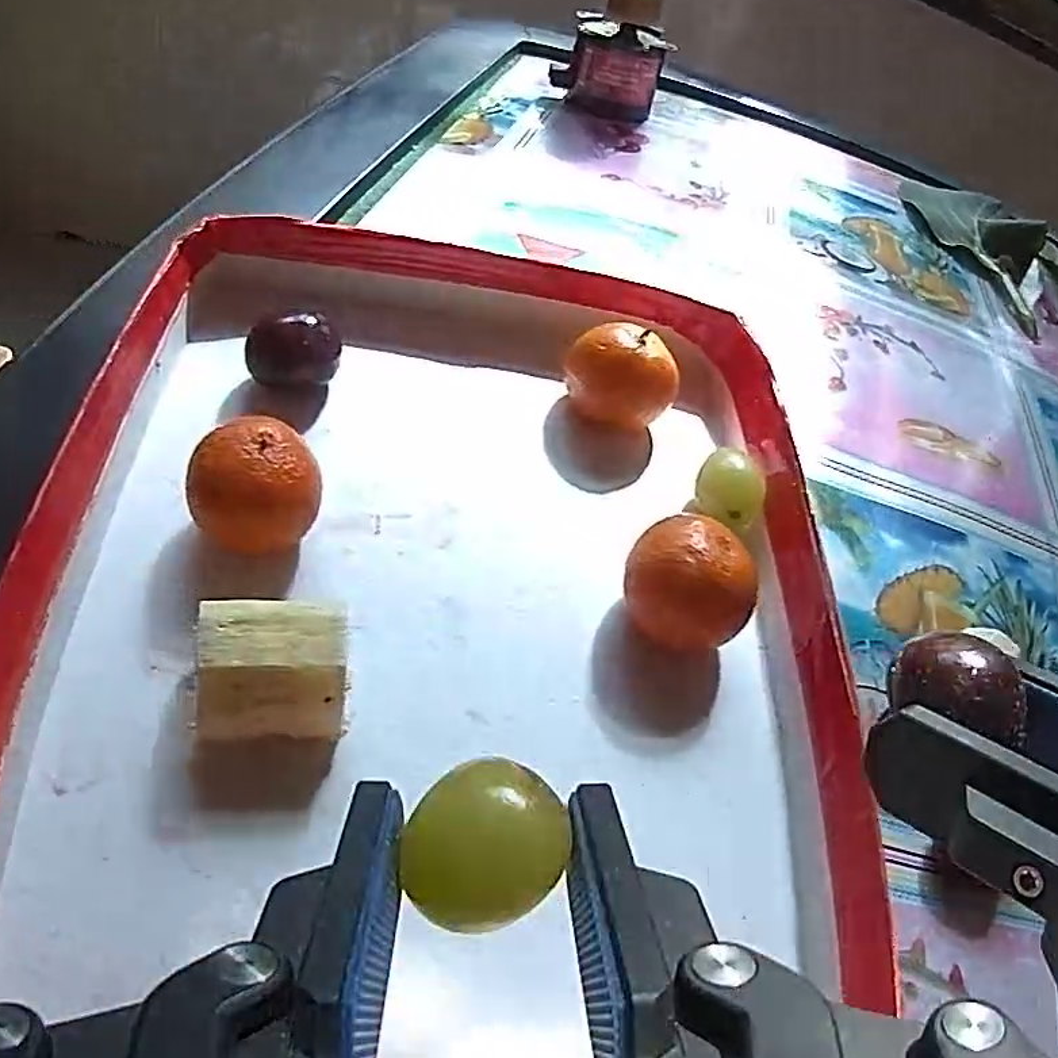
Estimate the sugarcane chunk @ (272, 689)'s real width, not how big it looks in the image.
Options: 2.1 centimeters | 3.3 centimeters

3.3 centimeters

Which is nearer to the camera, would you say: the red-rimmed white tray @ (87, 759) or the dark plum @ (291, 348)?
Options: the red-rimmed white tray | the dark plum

the red-rimmed white tray

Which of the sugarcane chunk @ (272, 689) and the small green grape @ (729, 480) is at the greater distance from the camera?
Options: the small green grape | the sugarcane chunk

the small green grape

